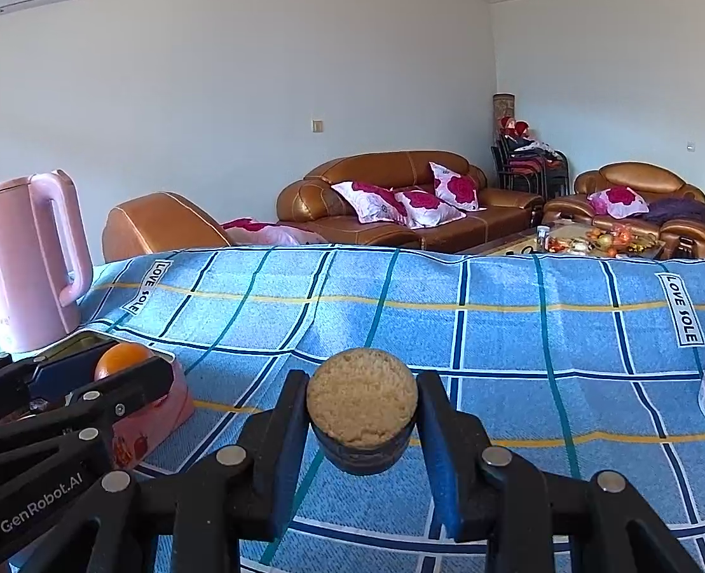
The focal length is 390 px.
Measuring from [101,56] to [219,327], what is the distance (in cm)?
232.9

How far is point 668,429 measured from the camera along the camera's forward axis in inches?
7.58

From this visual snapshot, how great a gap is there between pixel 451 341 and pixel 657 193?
3.54 meters

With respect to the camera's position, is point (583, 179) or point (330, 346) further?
point (583, 179)

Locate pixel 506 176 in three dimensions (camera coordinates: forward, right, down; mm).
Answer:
(3632, 1557, -1111)

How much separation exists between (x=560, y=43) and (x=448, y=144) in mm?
1827

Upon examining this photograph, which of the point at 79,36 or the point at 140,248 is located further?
the point at 79,36

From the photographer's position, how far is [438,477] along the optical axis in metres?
0.08

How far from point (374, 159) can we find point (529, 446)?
2.87 m

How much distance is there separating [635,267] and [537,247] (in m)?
1.40

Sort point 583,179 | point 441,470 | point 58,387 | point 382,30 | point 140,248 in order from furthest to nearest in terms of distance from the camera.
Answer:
point 583,179 → point 382,30 → point 140,248 → point 58,387 → point 441,470

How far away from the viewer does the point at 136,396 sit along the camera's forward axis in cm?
13.6

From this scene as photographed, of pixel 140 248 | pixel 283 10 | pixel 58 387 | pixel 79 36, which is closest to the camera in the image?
pixel 58 387

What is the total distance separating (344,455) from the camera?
0.336 ft

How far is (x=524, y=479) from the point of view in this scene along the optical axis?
0.07 meters

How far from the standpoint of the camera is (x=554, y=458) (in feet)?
0.65

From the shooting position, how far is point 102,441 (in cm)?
9.4

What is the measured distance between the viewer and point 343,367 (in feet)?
0.37

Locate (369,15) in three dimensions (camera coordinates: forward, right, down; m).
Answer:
(2.740, 0.131, -2.299)

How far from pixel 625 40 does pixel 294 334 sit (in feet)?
14.43

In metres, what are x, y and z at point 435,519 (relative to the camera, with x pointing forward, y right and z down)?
(0.175, 0.043, 0.122)

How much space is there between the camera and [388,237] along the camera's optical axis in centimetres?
214.1

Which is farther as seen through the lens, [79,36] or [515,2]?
[515,2]
